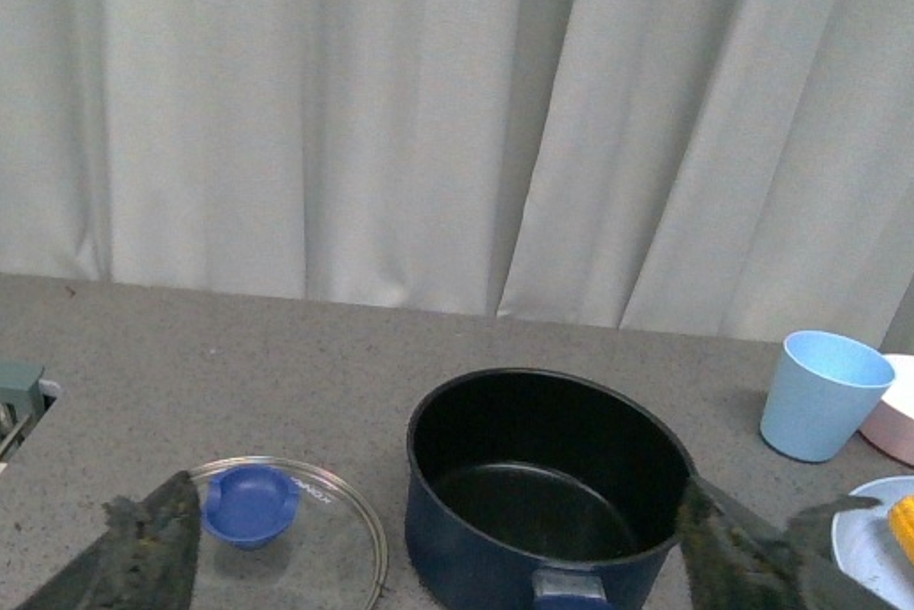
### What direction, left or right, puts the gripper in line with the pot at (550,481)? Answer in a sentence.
From the hand's current position, the pot at (550,481) is to the right.

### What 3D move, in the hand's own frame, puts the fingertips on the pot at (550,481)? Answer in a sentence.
You'd move 12.3 cm to the right, 25.7 cm down and 31.9 cm forward.

